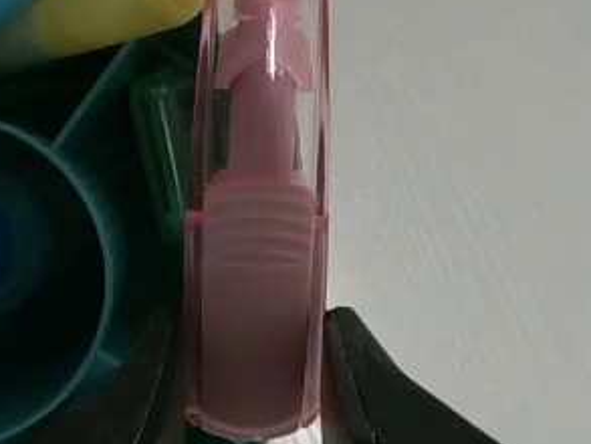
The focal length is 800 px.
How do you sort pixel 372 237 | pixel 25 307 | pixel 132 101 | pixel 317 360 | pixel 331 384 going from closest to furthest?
pixel 331 384 → pixel 317 360 → pixel 25 307 → pixel 132 101 → pixel 372 237

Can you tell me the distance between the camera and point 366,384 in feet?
0.339

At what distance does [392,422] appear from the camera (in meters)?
0.090

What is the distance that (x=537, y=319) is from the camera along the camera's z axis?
11.12 inches

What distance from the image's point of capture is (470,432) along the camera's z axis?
0.088 metres

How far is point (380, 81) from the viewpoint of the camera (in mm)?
268

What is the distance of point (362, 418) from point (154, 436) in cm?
2.4

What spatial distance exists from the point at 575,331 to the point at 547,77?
90 millimetres

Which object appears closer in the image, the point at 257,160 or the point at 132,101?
the point at 257,160

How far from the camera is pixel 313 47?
0.432 ft

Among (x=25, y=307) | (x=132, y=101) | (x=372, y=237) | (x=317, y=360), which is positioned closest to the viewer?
(x=317, y=360)

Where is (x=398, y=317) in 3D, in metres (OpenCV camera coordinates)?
(0.035, 0.033, 0.274)

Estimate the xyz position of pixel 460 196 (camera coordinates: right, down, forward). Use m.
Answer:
(0.057, -0.009, 0.275)

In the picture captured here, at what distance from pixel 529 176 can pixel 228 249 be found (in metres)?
0.174

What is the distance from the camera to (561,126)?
280 millimetres

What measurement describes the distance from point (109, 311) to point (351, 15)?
0.157 metres

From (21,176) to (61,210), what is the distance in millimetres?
12

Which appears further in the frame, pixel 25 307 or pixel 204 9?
pixel 25 307

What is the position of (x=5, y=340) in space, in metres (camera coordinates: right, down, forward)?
(-0.059, 0.024, 0.160)

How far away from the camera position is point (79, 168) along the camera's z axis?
0.507 feet

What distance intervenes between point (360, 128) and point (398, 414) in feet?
0.604

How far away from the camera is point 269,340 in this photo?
0.134 m

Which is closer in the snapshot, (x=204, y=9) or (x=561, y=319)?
(x=204, y=9)
